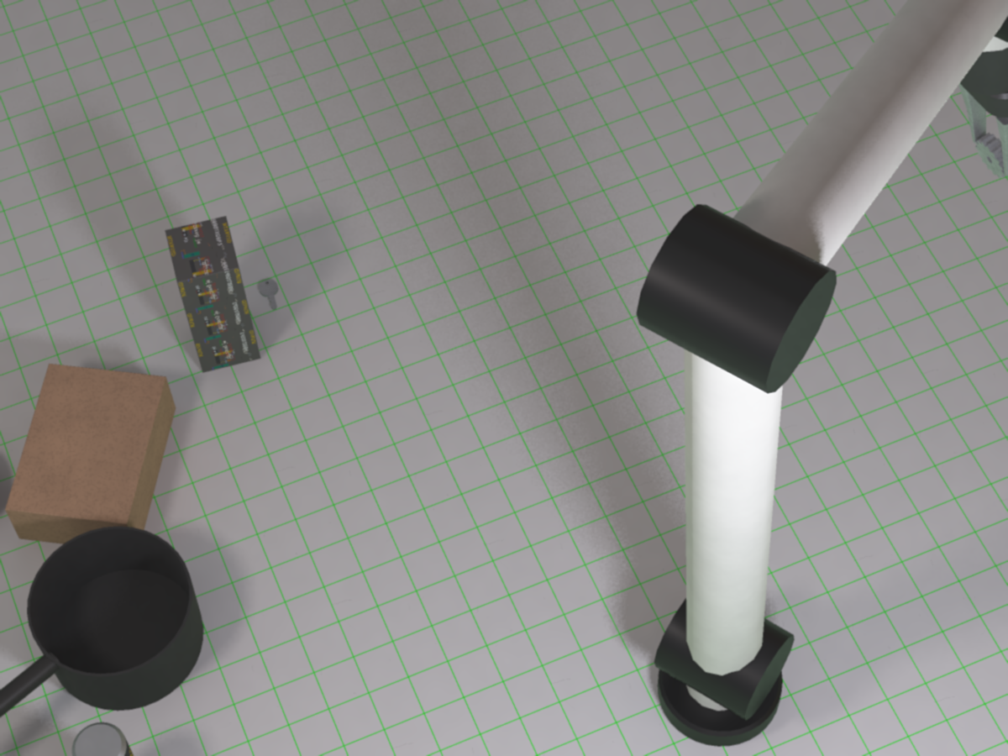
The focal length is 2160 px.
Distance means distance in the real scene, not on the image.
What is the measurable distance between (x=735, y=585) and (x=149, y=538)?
0.675 m

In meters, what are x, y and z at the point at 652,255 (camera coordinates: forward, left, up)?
(2.526, -0.174, 0.143)

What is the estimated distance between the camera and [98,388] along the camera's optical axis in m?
2.372

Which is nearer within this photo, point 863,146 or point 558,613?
point 863,146

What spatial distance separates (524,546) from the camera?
2334 millimetres

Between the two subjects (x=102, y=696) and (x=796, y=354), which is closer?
(x=796, y=354)

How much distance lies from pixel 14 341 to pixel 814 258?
1.245m

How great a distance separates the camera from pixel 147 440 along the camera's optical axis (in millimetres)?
2336

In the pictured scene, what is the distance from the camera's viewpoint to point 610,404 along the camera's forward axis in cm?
242.3

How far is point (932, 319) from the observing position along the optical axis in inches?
97.20

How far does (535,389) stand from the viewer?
2.436 meters

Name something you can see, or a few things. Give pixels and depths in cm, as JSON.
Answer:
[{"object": "gear", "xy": [991, 154], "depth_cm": 210.5}, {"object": "pot", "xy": [112, 621], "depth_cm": 229.7}]

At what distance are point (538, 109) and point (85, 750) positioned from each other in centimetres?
99.4

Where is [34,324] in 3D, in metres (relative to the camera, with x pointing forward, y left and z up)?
(2.502, 0.545, 0.062)

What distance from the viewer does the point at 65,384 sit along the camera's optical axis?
2.376 meters

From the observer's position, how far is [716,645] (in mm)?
2039

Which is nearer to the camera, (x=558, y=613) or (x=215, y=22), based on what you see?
(x=558, y=613)

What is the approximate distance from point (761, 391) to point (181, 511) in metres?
0.973
